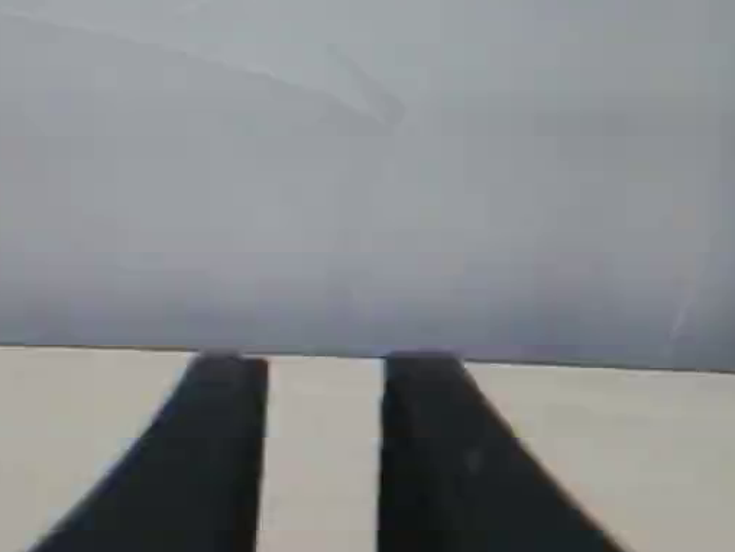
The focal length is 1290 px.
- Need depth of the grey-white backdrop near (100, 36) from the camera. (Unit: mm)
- About 670 millimeters.
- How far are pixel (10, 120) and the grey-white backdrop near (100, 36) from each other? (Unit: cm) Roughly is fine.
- About 7 centimeters.
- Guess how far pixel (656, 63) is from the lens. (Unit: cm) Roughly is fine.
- About 67 centimeters.
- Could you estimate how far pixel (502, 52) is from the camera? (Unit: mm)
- About 667 millimeters.
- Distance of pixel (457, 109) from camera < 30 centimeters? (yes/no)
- No.
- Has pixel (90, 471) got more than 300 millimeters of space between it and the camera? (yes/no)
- Yes.
